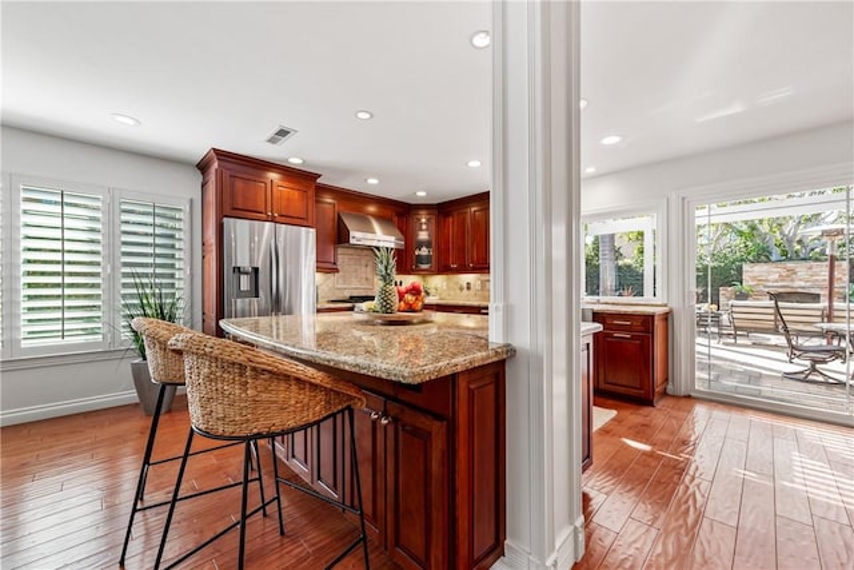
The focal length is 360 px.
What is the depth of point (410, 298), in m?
2.059
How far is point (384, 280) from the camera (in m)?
1.964
